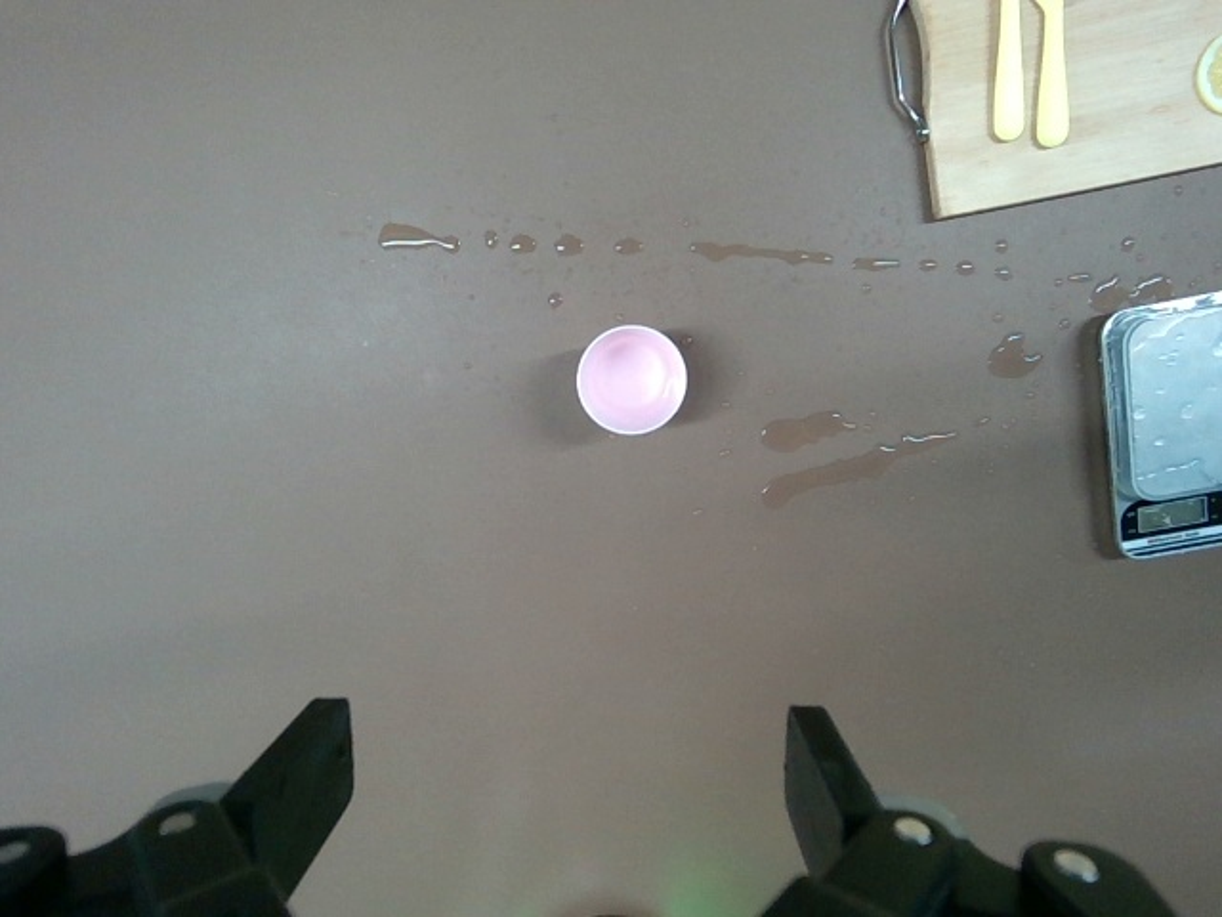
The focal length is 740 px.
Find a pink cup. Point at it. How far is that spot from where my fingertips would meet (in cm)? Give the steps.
Where the fingertips would meet: at (570, 746), depth ≈ 16.4 cm
Pink cup: at (631, 371), depth ≈ 56.4 cm
Ahead = object depth - fingertip depth = 56.4 - 16.4 = 40.0 cm
Right of the fingertips ≈ 2.1 cm
Down from the fingertips ≈ -13.4 cm
Total distance = sqrt(ahead^2 + right^2 + down^2) = sqrt(40.0^2 + 2.1^2 + (-13.4)^2) = 42.2 cm
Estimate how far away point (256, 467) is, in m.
0.62
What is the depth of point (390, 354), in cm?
60.2
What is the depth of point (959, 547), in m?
0.62
